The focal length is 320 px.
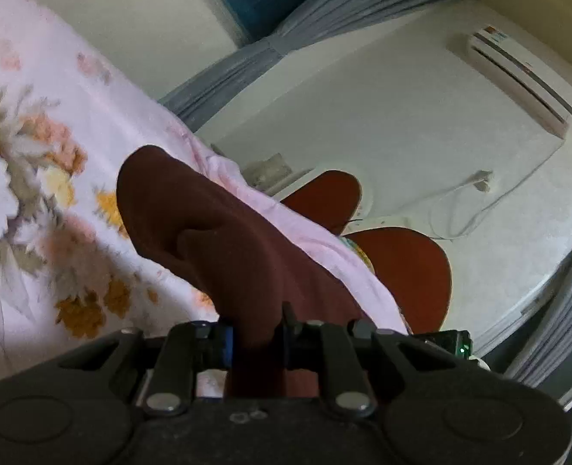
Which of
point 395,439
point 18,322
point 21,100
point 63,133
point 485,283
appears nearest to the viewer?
point 395,439

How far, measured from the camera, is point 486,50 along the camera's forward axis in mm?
1425

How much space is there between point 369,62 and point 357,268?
1.634m

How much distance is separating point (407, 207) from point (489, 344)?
74.0 centimetres

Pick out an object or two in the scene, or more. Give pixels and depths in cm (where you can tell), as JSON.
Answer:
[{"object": "floral bed sheet", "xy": [9, 155], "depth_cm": 25.3}, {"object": "white cable", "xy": [485, 211]}, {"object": "small dark maroon garment", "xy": [223, 242]}, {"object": "air conditioner", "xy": [521, 78]}]

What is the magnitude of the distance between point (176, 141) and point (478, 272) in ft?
4.225

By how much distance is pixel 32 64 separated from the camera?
363mm

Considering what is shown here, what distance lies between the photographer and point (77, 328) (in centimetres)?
24.4

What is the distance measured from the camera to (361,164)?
1645 mm

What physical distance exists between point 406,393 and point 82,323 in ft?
0.972

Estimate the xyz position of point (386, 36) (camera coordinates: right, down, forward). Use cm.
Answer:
(76.1, -141.7, 194.0)

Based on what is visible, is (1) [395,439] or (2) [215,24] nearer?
(1) [395,439]

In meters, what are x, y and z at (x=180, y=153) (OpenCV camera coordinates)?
(-0.289, -0.221, 0.836)

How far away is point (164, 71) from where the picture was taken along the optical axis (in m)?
1.510

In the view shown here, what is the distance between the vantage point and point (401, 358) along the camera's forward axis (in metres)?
0.079

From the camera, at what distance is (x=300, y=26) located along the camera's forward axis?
1559mm

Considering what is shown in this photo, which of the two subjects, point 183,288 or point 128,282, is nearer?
point 128,282

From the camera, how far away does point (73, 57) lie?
1.715 feet
